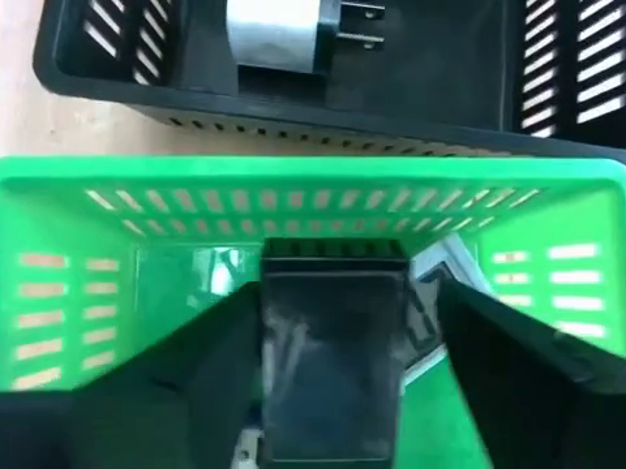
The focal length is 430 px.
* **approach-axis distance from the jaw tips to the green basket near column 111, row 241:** 2.2cm.
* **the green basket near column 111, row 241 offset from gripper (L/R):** Left by 7.3cm.
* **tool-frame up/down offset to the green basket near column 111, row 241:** Up by 0.8cm.
